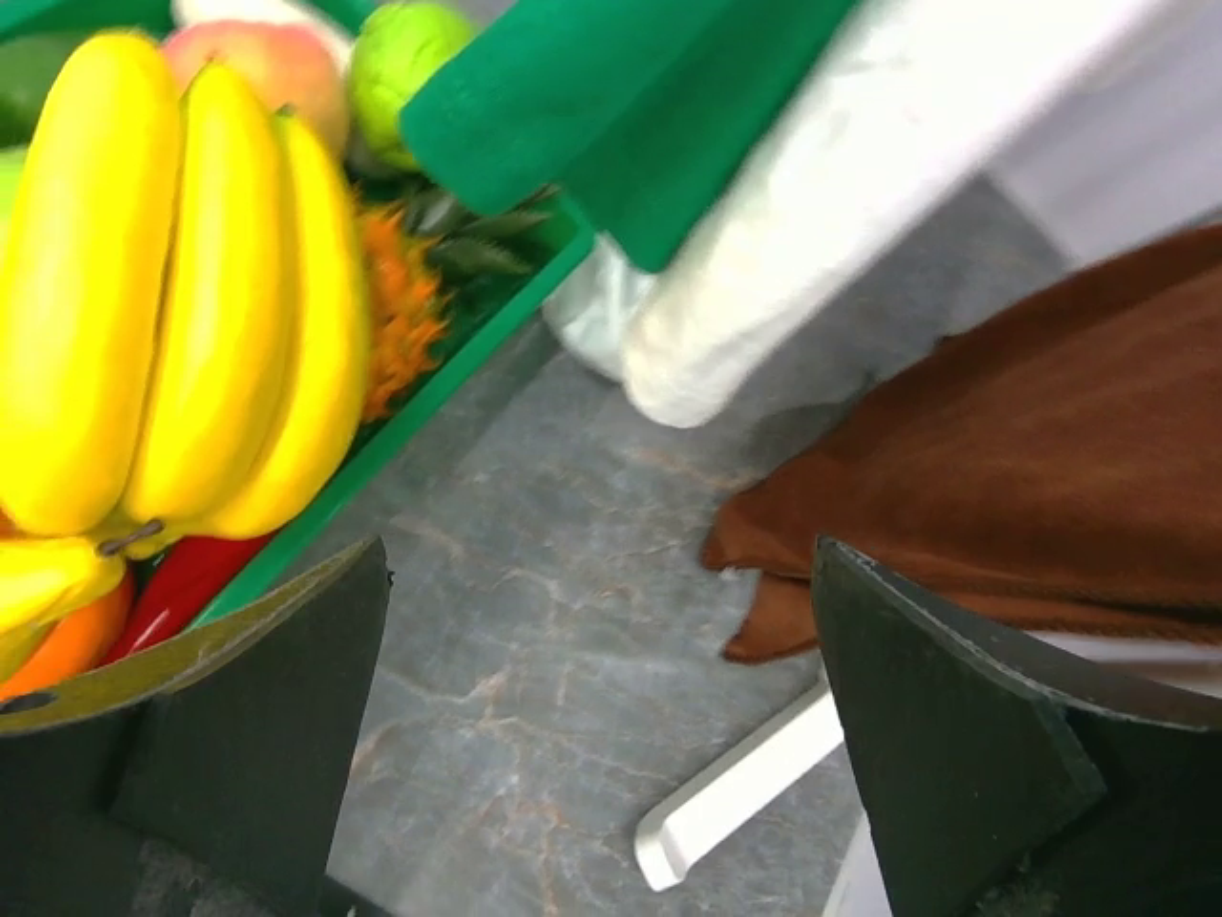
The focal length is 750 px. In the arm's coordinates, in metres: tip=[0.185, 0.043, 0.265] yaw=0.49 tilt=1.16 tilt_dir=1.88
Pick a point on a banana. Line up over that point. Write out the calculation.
Banana: at (226, 314)
Spot straight below the gripper: (409, 620)
Gap right in the picture ≈ -0.081 m
Gap up in the picture ≈ 0.082 m
Picture right, in the arm's axes = (cos(yaw), sin(yaw)) = (cos(0.49), sin(0.49)) = (0.882, 0.471)
Picture up, in the arm's axes = (-sin(yaw), cos(yaw)) = (-0.471, 0.882)
Move = gap right × picture right + gap up × picture up = -0.081 × (0.882, 0.471) + 0.082 × (-0.471, 0.882) = (-0.110, 0.034) m
Goal = tip + move = (0.185, 0.043) + (-0.110, 0.034) = (0.075, 0.077) m
Length of the move = √((-0.110)² + 0.034²) = 0.115 m
Already lined up (within 0.02 m)? 0.115 ≥ 0.02, so no
